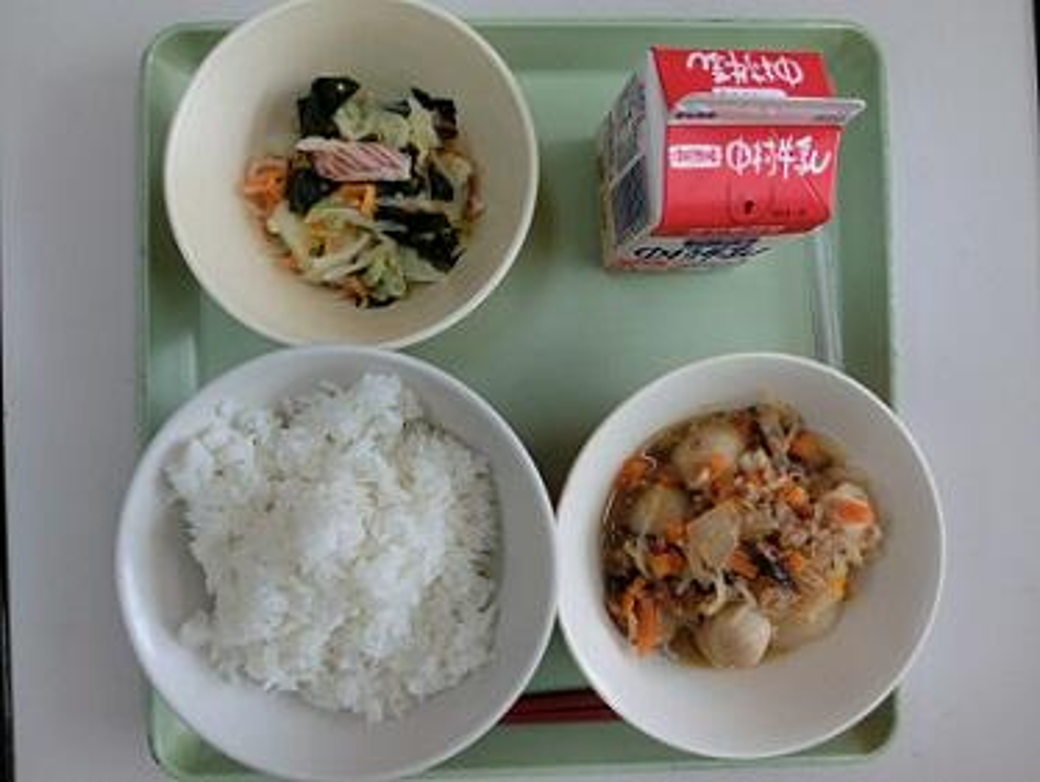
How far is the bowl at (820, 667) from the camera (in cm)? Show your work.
Opposite edges: (750, 353), (750, 759)
True span ≈ 16.1 cm
Span in pixels = 759 - 353 = 406 px
Focal length ≈ 720 px
Depth = focal length · true span / span in pixels = 720 · 16.1 / 406 = 28.6 cm
